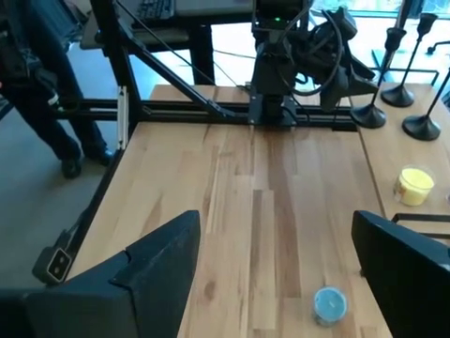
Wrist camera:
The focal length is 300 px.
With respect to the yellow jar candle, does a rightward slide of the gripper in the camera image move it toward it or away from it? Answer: toward it
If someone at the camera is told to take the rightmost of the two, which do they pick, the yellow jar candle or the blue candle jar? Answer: the yellow jar candle
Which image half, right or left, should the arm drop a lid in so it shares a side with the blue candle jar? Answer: right
